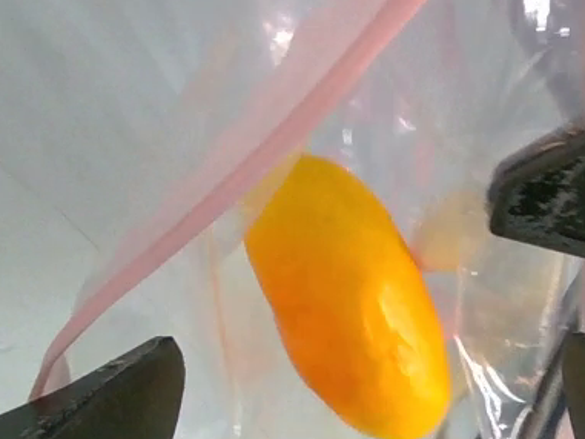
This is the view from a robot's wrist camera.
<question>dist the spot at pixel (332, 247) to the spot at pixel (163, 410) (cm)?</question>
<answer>Approx. 9.9 centimeters</answer>
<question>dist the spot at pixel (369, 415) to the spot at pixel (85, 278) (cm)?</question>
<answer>Approx. 17.4 centimeters</answer>
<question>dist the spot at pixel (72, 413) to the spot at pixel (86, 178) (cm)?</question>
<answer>Approx. 27.3 centimeters</answer>
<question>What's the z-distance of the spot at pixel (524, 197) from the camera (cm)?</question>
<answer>Approx. 13.0 centimeters</answer>
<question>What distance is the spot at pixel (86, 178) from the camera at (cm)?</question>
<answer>Approx. 35.9 centimeters</answer>
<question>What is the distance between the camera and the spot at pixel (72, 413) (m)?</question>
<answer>Approx. 0.100 meters</answer>
